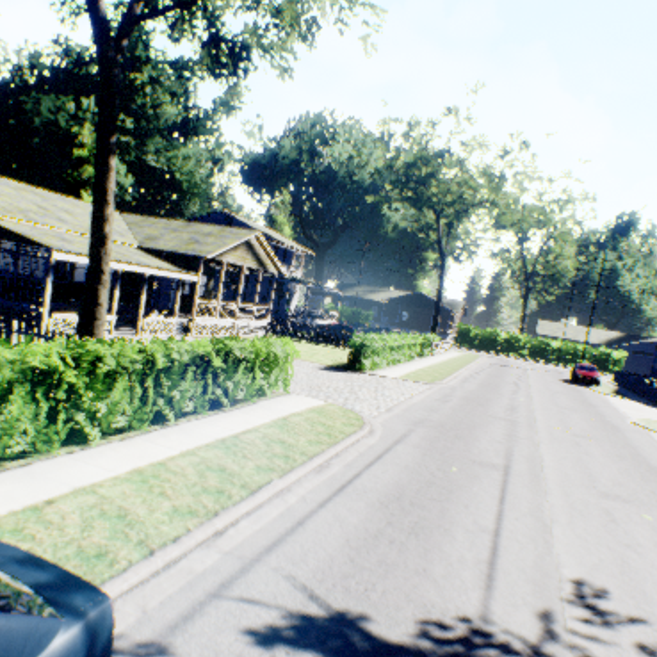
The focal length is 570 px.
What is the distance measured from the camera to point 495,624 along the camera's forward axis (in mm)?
6422

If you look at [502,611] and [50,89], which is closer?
[502,611]

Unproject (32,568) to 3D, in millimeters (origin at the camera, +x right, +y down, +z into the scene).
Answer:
(-2018, 1641, 3716)

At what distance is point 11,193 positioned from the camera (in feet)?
90.6

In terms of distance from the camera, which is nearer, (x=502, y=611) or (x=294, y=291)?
(x=502, y=611)

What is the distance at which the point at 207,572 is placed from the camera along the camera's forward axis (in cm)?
639

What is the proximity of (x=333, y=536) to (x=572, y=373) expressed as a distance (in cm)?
4330

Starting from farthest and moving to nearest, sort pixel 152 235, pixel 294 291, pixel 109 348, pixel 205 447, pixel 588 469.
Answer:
pixel 294 291, pixel 152 235, pixel 588 469, pixel 205 447, pixel 109 348

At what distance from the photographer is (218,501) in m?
8.26

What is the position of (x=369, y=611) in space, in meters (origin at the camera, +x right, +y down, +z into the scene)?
(0.44, 3.14, 6.18)

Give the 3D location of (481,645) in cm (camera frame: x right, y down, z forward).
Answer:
(160, 335, 593)

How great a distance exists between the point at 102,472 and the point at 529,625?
6.28 meters

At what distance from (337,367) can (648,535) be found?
1910 centimetres

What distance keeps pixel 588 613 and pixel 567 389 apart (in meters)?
35.0

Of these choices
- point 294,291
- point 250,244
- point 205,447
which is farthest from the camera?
point 294,291

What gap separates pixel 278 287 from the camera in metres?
59.8

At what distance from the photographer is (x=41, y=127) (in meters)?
54.7

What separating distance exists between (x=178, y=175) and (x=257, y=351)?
51061 millimetres

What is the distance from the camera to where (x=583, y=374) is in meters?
45.1

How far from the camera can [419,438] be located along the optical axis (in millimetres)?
15468

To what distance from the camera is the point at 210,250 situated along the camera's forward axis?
3135 cm

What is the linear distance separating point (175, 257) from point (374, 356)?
14.6 metres

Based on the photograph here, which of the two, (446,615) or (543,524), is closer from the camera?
(446,615)
